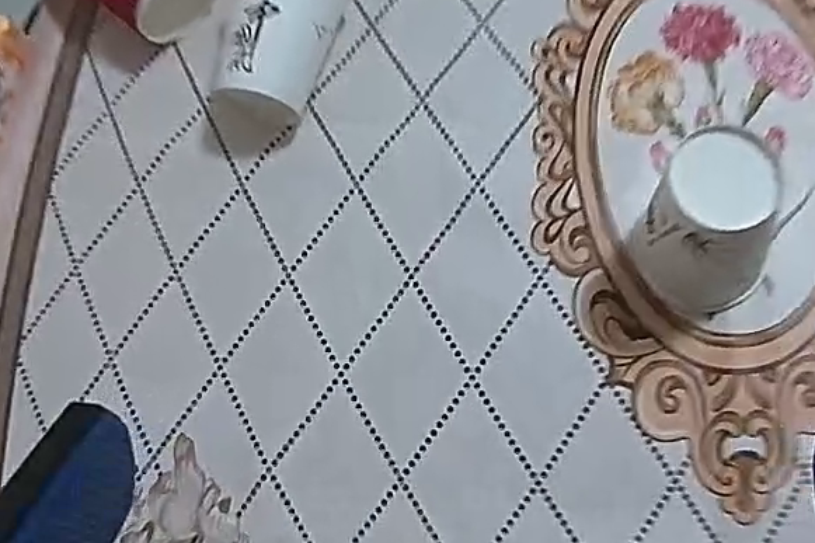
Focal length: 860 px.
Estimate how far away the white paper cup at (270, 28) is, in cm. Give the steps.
True size ≈ 6.3 cm
Opposite edges: (225, 11), (328, 51)
Size in pixels = √((328 − 225)² + (51 − 11)²) = 110 px
Distance = focal length × true size ÷ size in pixels = 860 × 6.3 ÷ 110 = 49.3 cm
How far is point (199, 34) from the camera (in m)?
0.531
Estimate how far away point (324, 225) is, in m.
0.466
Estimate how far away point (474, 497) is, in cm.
39.6
